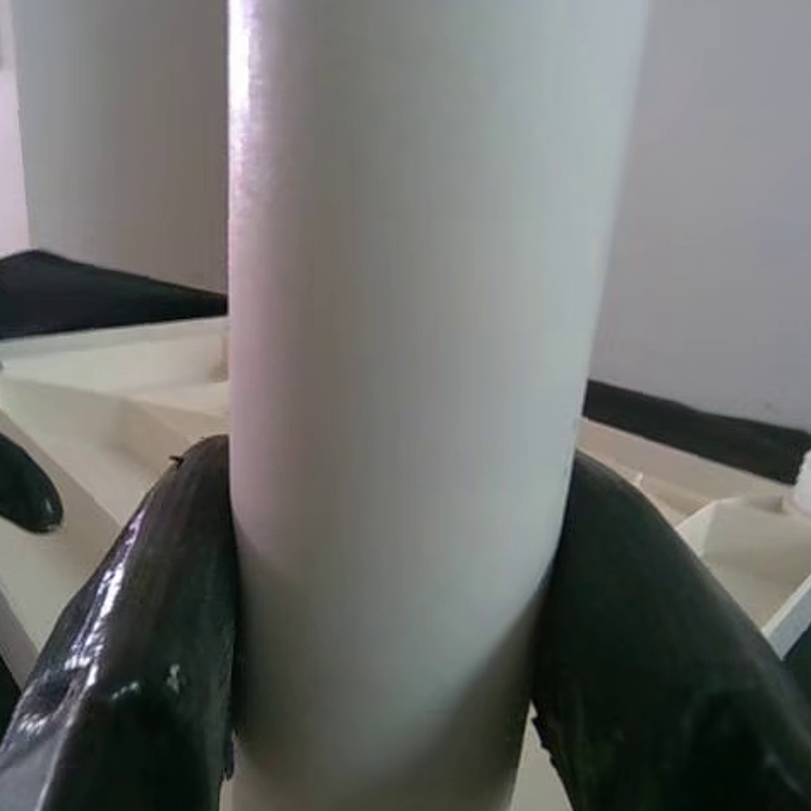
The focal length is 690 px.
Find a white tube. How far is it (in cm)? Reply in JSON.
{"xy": [426, 150], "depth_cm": 5.4}
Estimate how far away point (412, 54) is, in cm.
5.3
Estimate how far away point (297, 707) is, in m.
0.069
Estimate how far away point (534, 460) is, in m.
0.063
